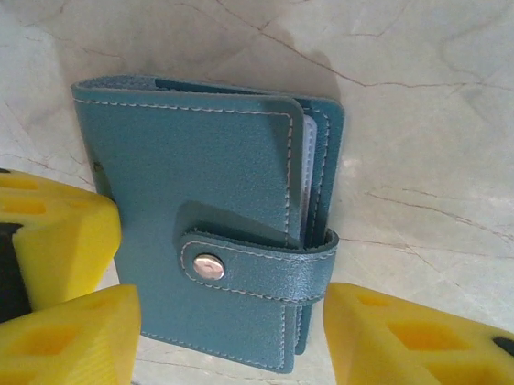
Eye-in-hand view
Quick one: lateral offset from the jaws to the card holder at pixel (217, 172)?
left 0.3 centimeters

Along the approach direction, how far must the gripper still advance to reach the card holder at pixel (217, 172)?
1.8 centimeters

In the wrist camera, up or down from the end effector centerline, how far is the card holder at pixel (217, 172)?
up 2.9 centimeters

